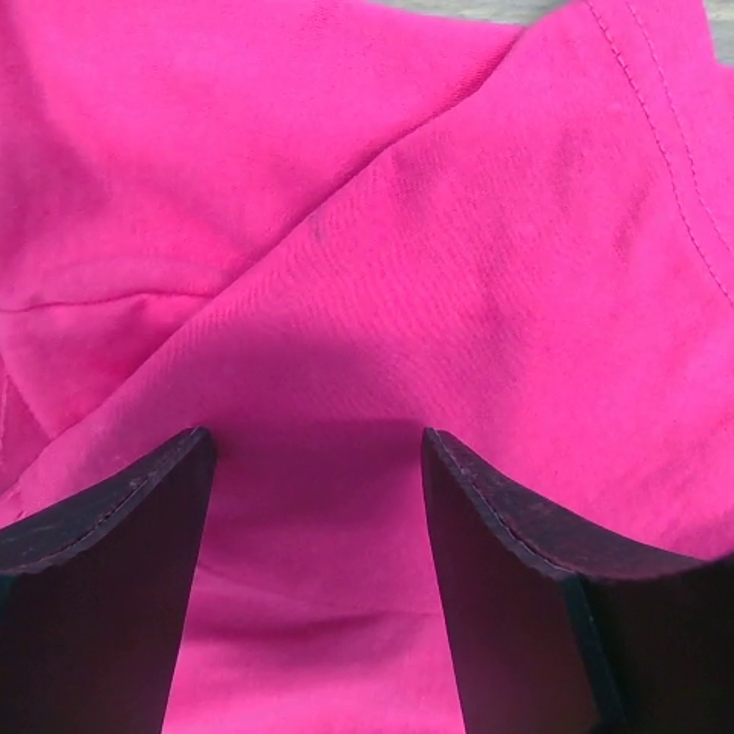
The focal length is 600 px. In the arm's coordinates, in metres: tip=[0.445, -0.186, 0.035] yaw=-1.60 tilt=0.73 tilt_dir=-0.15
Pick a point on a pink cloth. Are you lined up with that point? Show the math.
Pink cloth: at (312, 230)
Going straight down, the gripper lands at: (315, 439)
Gap right in the image: about 0.001 m
Gap up in the image: about 0.051 m
Image right, in the arm's axes = (cos(yaw), sin(yaw)) = (cos(-1.60), sin(-1.60)) = (-0.029, -1.000)
Image up, in the arm's axes = (-sin(yaw), cos(yaw)) = (1.000, -0.029)
Move = gap right * image right + gap up * image up = 0.001 * (-0.029, -1.000) + 0.051 * (1.000, -0.029) = (0.051, -0.002) m
New position = tip + move = (0.445, -0.186) + (0.051, -0.002) = (0.496, -0.188) m
Distance to move = sqrt(0.051^2 + (-0.002)^2) = 0.051 m
Lined up (within 0.02 m)? 0.051 >= 0.02, so no
